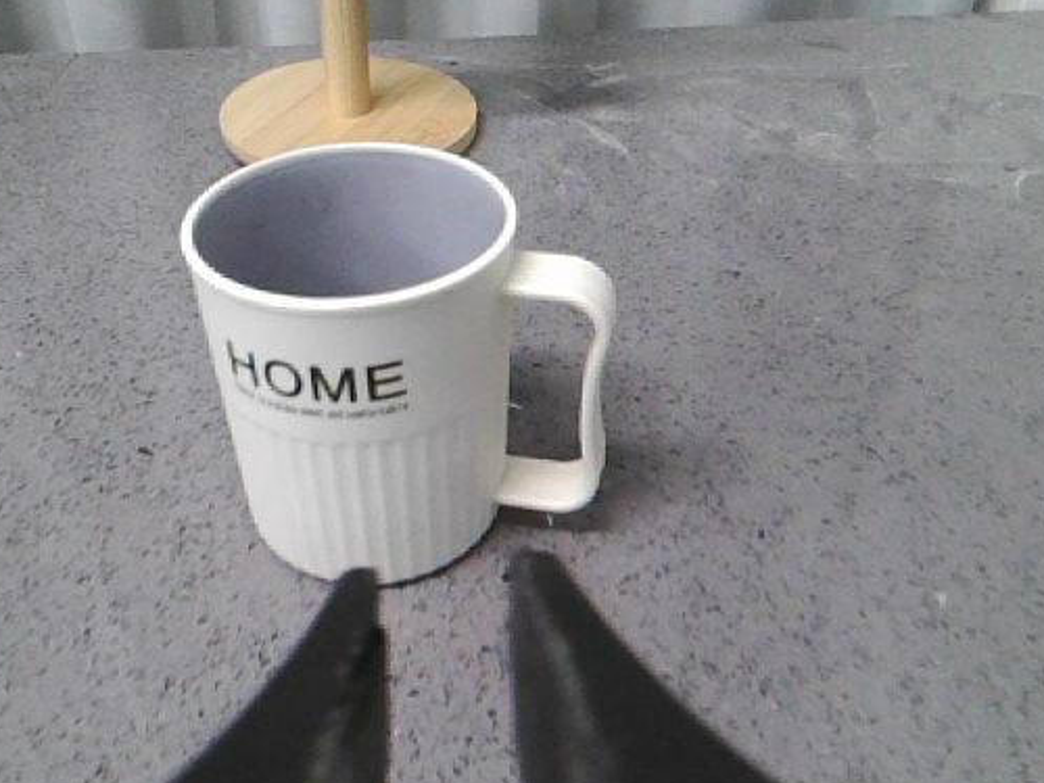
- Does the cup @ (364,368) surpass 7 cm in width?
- yes
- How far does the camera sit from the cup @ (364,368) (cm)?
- 22.3 cm
